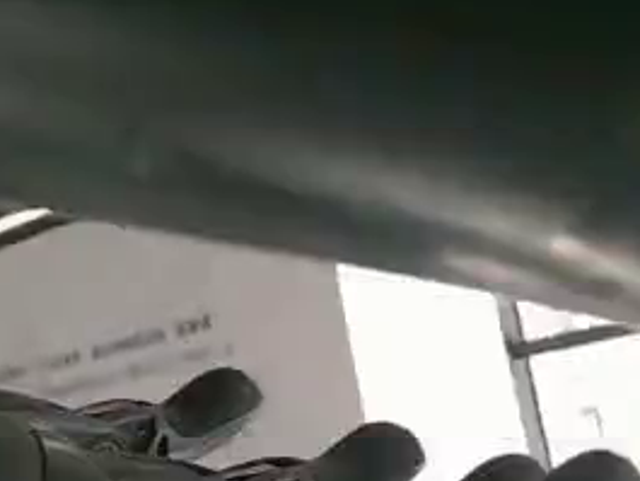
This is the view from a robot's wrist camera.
Distance of pixel (609, 402) from the lens in metres?
=> 3.65 meters.
Does pixel (481, 329) lie beyond 6.3 meters of the camera? (yes/no)
=> No.
the depth at pixel (126, 371) in metres?
=> 3.59 meters.
How far is pixel (588, 429) from where the picture was taken in metres?
=> 3.68 meters.
how far away is pixel (266, 288) from pixel (609, 402)
[metres]
=> 1.31 meters.
what is distance of pixel (170, 325) to the camera
[metres]
=> 3.49 meters.
